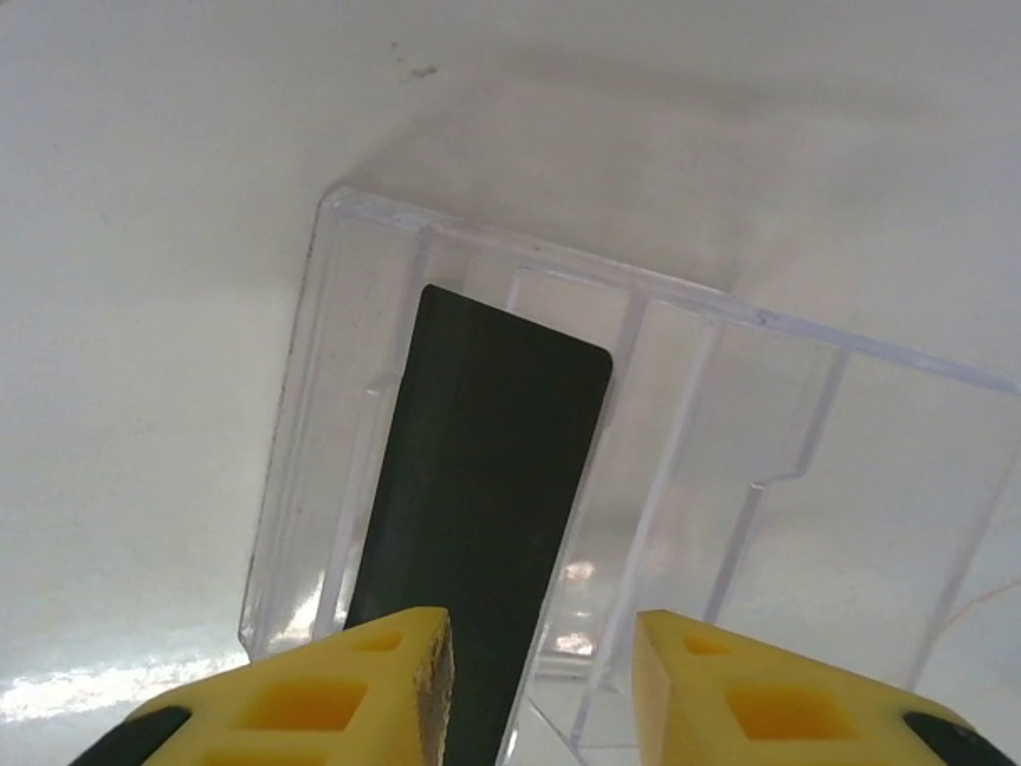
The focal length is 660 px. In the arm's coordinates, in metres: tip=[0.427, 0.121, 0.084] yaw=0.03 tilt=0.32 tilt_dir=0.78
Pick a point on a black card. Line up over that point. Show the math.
Black card: at (501, 393)
Where the gripper would land: (519, 583)
Offset right in the image ≈ 0.000 m
Offset up in the image ≈ 0.028 m
Image right, in the arm's axes = (cos(yaw), sin(yaw)) = (cos(0.03), sin(0.03)) = (1.000, 0.030)
Image up, in the arm's axes = (-sin(yaw), cos(yaw)) = (-0.030, 1.000)
Move = offset right · image right + offset up · image up = 0.000 · (1.000, 0.030) + 0.028 · (-0.030, 1.000) = (-0.001, 0.028) m
New position = tip + move = (0.427, 0.121) + (-0.001, 0.028) = (0.426, 0.149) m
Length of the move = √((-0.001)² + 0.028²) = 0.028 m
Already lined up (within 0.02 m)? 0.028 ≥ 0.02, so no
